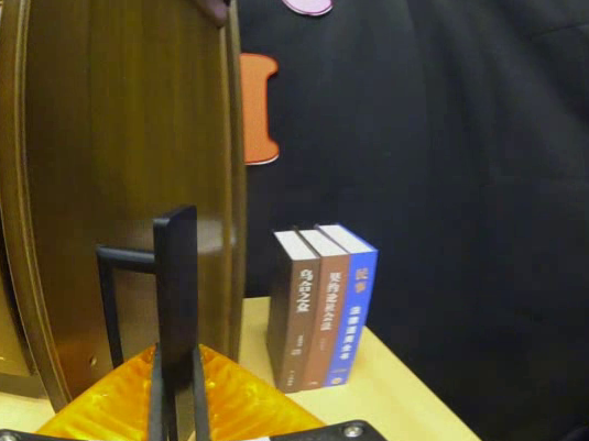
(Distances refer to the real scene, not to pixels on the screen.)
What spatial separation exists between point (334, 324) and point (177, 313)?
435 mm

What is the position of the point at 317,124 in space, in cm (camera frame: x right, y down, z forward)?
(7.2, -28.1, 91.4)

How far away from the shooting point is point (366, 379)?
591 mm

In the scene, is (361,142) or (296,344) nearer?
(296,344)

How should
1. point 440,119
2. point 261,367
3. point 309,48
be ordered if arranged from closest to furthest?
point 261,367 → point 309,48 → point 440,119

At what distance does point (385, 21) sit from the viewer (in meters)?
0.931

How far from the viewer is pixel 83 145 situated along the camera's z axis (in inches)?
5.81

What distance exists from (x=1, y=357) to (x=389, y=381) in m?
0.645

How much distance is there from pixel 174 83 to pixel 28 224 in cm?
18.0

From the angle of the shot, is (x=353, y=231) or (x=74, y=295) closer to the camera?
(x=74, y=295)

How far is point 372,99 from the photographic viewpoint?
952 millimetres

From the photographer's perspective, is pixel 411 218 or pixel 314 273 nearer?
pixel 314 273

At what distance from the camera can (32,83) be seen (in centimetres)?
10.6

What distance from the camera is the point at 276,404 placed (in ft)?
0.336

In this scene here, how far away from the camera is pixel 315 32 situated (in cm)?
86.3

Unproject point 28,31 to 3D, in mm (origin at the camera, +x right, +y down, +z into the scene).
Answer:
(-105, -92, 96)

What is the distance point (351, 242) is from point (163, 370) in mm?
454

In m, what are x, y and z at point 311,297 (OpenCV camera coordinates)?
(0.029, 0.124, 0.500)

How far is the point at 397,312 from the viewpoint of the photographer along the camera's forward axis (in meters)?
1.119

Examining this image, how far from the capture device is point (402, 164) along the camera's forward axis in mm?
1018

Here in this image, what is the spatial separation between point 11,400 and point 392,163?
1.109m

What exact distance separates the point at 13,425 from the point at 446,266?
1113mm

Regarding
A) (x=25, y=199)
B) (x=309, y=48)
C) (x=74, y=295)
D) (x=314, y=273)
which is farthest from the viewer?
(x=309, y=48)
